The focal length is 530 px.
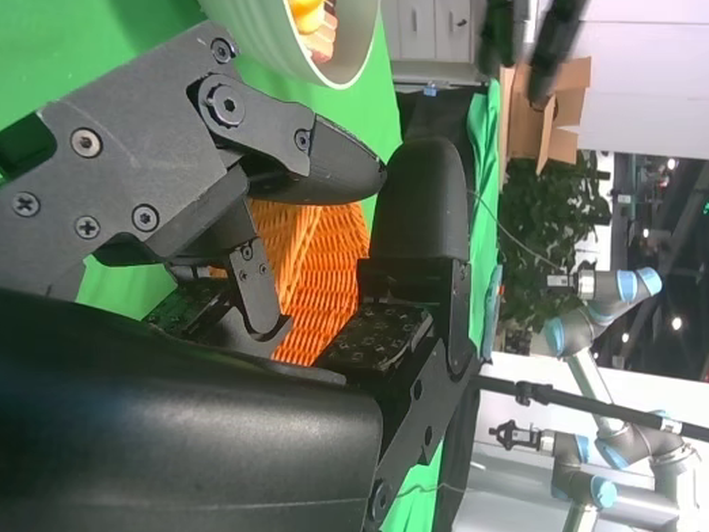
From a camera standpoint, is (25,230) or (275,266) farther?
(275,266)

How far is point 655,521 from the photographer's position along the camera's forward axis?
1431mm

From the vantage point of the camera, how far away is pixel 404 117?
130.6cm

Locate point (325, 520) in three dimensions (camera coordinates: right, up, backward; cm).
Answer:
(-0.5, -4.8, -9.8)

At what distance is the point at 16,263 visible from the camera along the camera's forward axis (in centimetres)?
8.5

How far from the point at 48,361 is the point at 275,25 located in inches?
11.24

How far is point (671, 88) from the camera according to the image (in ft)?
7.327

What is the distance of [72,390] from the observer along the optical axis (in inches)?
2.77

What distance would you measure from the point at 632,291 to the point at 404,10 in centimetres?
138.9

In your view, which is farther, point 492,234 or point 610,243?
point 610,243

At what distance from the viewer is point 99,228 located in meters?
0.094

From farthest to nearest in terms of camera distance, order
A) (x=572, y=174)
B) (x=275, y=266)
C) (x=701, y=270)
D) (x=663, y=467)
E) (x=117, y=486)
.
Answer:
1. (x=701, y=270)
2. (x=572, y=174)
3. (x=663, y=467)
4. (x=275, y=266)
5. (x=117, y=486)

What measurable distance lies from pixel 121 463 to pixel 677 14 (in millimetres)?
2515

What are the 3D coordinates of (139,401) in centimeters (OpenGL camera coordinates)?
(-2.9, -1.9, -7.4)

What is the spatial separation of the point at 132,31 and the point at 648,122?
103.52 inches

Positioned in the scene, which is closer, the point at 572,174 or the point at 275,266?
the point at 275,266

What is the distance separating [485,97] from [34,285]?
1337 millimetres

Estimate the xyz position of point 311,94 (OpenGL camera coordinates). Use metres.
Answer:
(-0.043, 0.178, -0.555)

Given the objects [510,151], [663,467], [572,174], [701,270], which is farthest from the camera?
[701,270]

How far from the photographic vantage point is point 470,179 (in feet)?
3.883

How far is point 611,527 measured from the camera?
1508 mm

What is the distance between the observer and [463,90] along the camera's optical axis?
131.1 centimetres

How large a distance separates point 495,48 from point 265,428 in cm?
43.9
